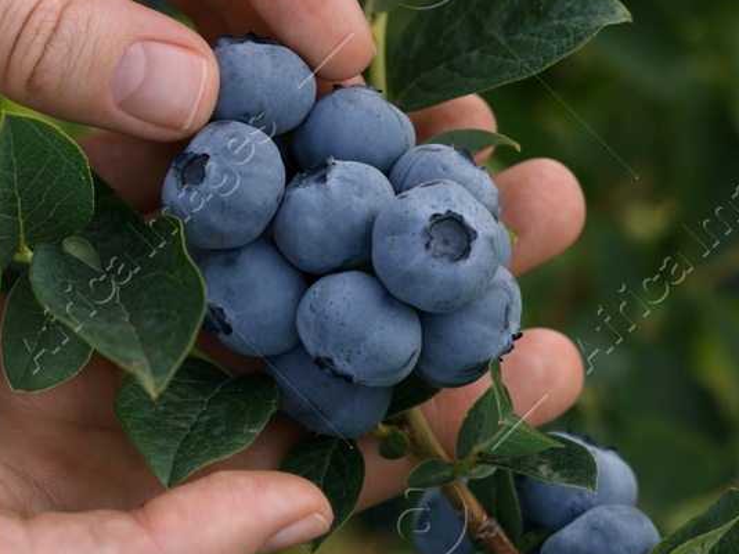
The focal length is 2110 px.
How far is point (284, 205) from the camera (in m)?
0.301
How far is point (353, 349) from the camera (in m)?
0.292
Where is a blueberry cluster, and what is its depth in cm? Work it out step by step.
Pixel: (342, 240)
Edges: (213, 45), (457, 381)
Apparent size = √((457 − 213)² + (381 − 45)²) = 415 px
Physical size ≈ 5.9 cm
Depth = focal length × physical size / apparent size = 2110 × 5.9 / 415 = 30.0 cm
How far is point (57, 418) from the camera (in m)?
0.358
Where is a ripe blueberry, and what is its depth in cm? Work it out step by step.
Pixel: (438, 247)
Edges: (375, 237), (508, 255)
Apparent size = √((508 − 375)² + (255 − 237)²) = 134 px
Physical size ≈ 1.8 cm
Depth = focal length × physical size / apparent size = 2110 × 1.8 / 134 = 28.3 cm
